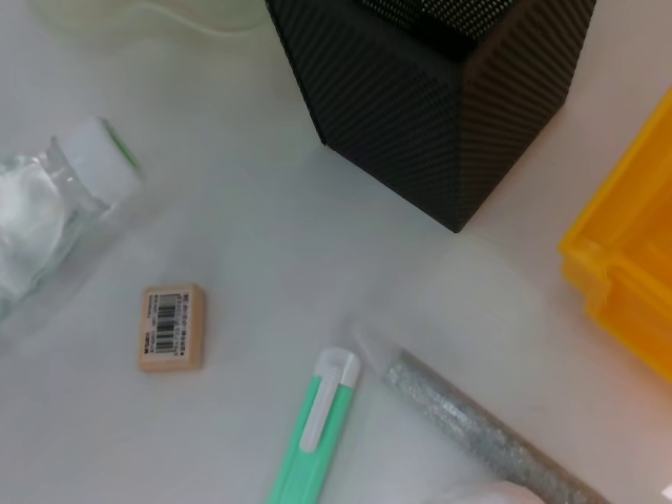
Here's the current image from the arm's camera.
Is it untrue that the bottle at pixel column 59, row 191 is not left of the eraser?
Yes.
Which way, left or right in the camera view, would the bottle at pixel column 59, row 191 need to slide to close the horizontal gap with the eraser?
Right.
